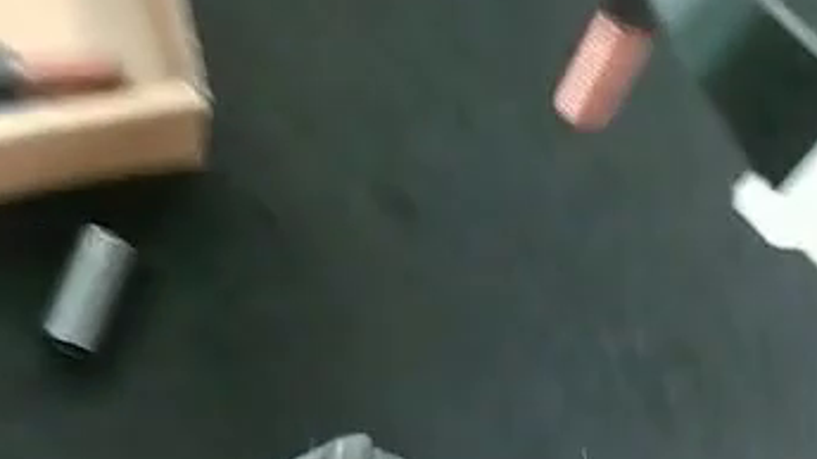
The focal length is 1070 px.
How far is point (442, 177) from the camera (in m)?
0.357
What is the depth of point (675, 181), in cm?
37.7
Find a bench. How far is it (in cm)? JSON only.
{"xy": [435, 248], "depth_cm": 34.8}
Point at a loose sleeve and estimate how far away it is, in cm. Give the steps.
Pixel: (91, 286)
Edges: (64, 353), (112, 231)
Span in pixels = √((112 - 64)² + (353 - 231)²) = 131 px
Physical span ≈ 3.9 cm
Depth = focal length · physical span / span in pixels = 1070 · 3.9 / 131 = 31.9 cm
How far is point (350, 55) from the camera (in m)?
0.362
